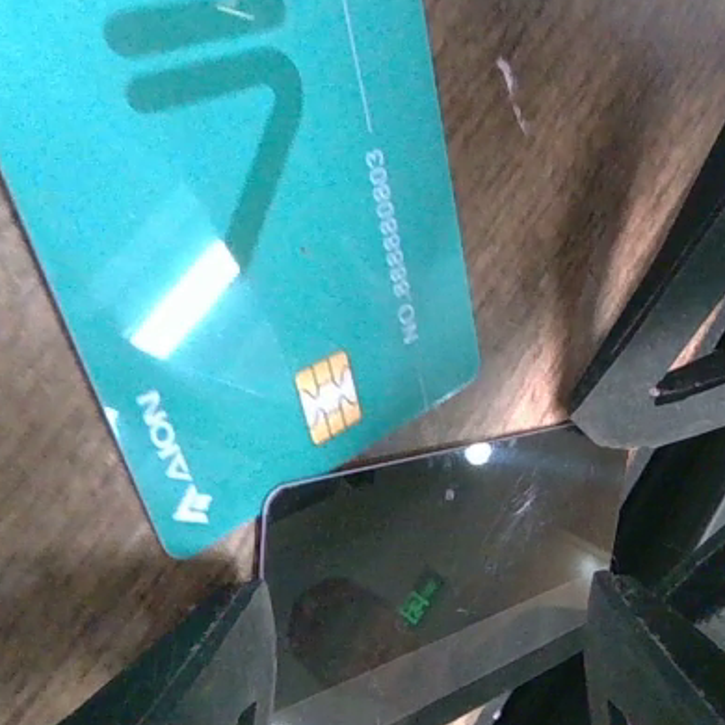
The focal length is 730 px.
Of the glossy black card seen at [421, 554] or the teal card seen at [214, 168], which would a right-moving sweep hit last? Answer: the glossy black card
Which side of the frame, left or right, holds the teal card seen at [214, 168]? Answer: left
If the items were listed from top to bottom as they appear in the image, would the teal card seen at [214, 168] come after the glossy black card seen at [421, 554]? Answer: no
